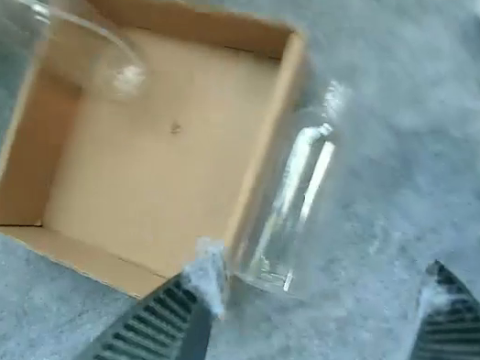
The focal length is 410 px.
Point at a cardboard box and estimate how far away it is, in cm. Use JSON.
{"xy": [109, 192], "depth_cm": 27.0}
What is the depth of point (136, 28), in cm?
26.9
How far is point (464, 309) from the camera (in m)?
0.092
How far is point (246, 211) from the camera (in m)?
0.206
